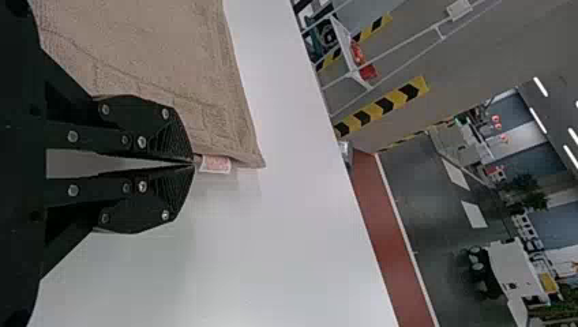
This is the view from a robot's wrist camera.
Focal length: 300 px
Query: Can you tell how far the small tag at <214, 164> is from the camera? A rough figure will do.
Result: 238 millimeters.
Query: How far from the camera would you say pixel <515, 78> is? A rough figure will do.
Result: 2156 millimeters.
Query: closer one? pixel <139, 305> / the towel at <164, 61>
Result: Pixel <139, 305>.
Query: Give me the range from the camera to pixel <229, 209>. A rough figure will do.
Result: 263 millimeters.
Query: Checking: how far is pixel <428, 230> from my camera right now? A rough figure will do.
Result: 3489 millimeters.
